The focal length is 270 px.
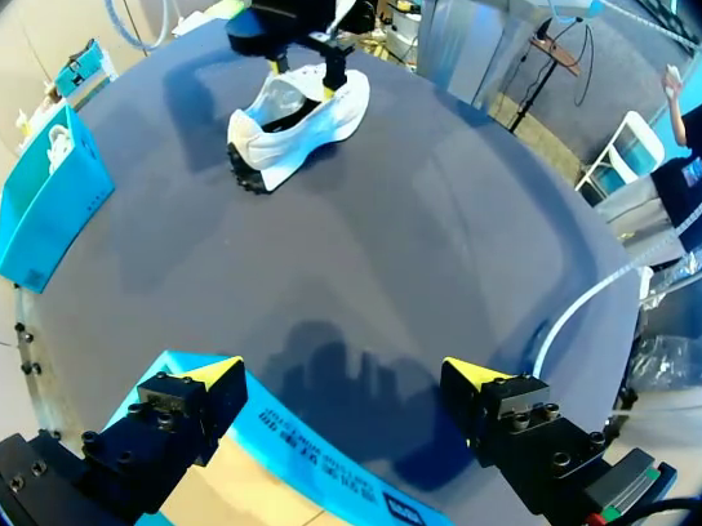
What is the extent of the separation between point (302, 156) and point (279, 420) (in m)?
0.34

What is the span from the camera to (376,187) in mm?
388

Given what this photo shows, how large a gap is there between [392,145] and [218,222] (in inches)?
11.82

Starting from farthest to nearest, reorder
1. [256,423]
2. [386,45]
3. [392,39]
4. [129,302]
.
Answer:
1. [386,45]
2. [392,39]
3. [129,302]
4. [256,423]

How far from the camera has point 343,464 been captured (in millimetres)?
228

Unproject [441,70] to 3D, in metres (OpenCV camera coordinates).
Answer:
(0.300, -0.624, 0.689)

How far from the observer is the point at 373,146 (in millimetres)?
416

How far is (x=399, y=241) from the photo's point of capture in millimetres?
361

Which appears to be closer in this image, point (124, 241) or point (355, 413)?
point (355, 413)

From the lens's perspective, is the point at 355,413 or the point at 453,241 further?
the point at 453,241

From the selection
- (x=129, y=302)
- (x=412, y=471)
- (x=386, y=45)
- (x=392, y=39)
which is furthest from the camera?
(x=386, y=45)

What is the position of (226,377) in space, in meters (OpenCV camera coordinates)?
(-0.047, 0.044, 0.089)

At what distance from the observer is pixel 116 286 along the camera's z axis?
12.10 inches

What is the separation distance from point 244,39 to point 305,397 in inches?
14.93

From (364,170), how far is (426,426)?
1.196ft

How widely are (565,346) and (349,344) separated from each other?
35.0 cm

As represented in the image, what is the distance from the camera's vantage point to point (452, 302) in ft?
1.11

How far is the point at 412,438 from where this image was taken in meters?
0.27

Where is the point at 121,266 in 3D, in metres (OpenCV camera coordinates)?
(-0.361, 0.007, 0.319)

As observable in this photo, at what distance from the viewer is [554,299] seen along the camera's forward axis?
34.8cm

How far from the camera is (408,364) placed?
30.7 centimetres

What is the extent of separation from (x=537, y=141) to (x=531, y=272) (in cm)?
193.6

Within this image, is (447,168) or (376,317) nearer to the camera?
(376,317)
